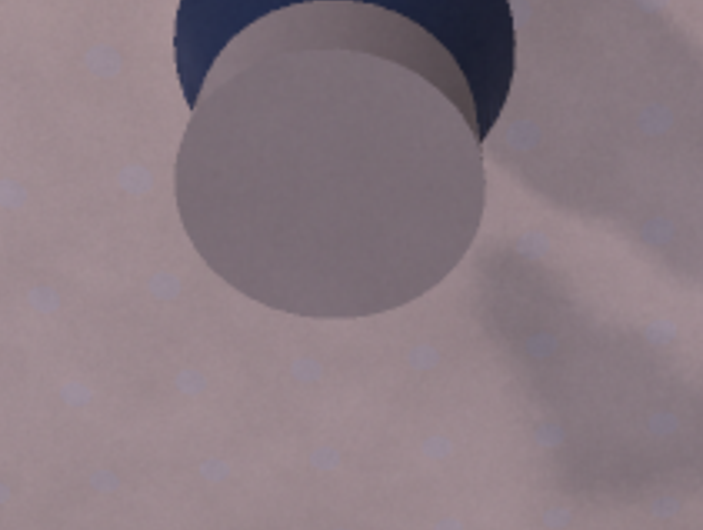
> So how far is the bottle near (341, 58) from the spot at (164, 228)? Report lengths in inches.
approximately 5.8 inches
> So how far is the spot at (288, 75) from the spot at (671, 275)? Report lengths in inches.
approximately 6.4 inches
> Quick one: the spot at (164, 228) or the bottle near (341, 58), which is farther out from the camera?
the spot at (164, 228)
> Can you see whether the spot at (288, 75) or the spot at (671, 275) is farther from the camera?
the spot at (671, 275)
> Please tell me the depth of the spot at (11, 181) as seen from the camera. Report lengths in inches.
approximately 9.2 inches
